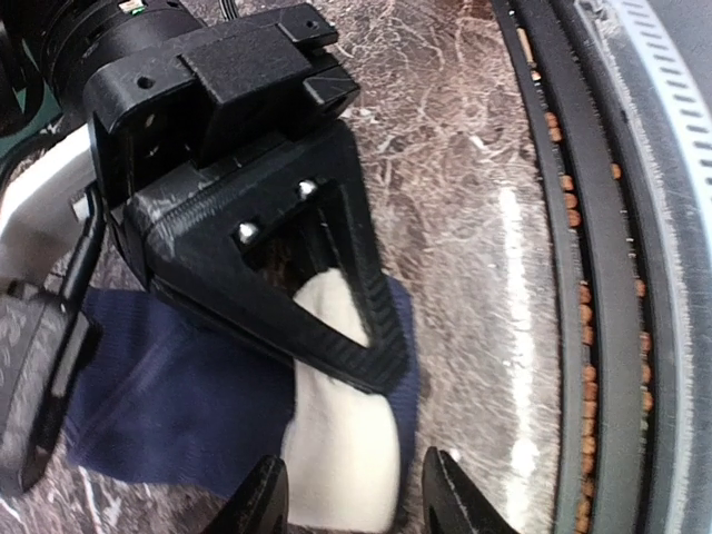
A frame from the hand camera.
Q: lateral offset of the underwear @ 178,401 from the end effector's fingertips. Report lengths in centimetres.
Answer: left by 7.4
How much more forward travel do the fingers need to be level with the underwear @ 178,401 in centimetres?
Answer: 4.7
